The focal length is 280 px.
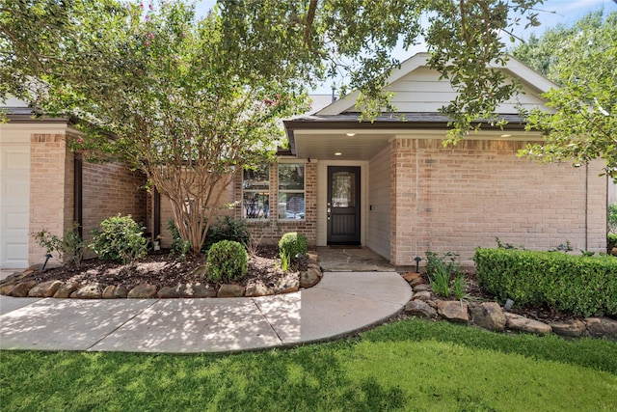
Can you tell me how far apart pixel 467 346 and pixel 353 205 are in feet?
21.7

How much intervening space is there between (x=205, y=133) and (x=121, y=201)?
4.35m

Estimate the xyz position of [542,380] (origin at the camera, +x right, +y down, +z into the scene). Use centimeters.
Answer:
(209, 156, 252)

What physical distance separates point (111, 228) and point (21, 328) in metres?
2.63

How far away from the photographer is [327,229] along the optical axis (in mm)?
9320

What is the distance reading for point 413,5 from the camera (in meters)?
3.76

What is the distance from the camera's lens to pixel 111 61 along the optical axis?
3.60 meters

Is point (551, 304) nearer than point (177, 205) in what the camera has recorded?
Yes

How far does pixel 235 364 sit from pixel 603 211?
794 centimetres

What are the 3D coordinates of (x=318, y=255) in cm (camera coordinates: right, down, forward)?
(27, 131, 752)

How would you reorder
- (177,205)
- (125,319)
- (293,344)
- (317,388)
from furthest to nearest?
1. (177,205)
2. (125,319)
3. (293,344)
4. (317,388)

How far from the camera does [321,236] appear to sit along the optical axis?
30.2 ft

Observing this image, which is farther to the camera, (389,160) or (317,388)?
(389,160)

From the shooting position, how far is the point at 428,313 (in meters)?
3.86

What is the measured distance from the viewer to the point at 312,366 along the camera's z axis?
2674 millimetres

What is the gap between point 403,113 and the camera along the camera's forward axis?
6.38 meters

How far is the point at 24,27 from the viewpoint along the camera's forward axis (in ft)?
10.7

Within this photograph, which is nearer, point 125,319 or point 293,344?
point 293,344

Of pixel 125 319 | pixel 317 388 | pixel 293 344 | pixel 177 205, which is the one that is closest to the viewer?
pixel 317 388

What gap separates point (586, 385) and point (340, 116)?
199 inches

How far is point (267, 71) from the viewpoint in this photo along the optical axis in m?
3.61

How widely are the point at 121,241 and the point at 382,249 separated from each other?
19.9ft

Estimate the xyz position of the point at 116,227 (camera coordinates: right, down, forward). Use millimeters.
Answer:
(-3949, 435, 5781)
